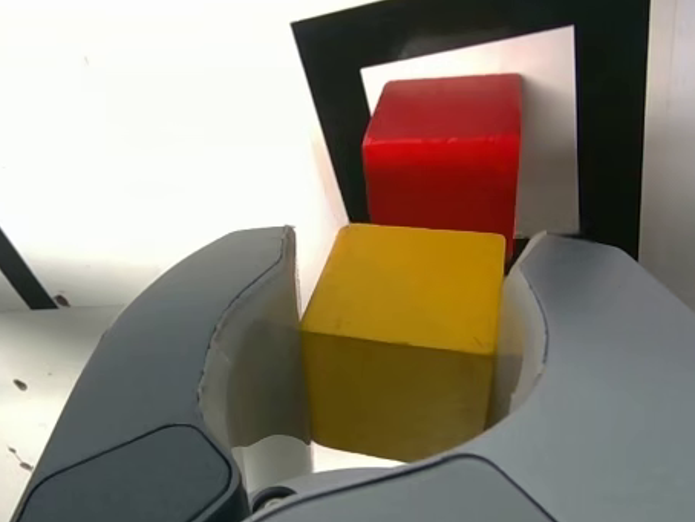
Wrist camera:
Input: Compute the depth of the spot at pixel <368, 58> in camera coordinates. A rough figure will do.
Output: 189 mm
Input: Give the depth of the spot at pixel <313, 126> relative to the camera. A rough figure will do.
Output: 207 mm
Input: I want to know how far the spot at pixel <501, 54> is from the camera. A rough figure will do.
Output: 181 mm
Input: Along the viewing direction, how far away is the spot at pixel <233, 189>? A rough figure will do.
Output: 230 mm
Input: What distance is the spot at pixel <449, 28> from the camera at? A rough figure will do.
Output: 179 mm
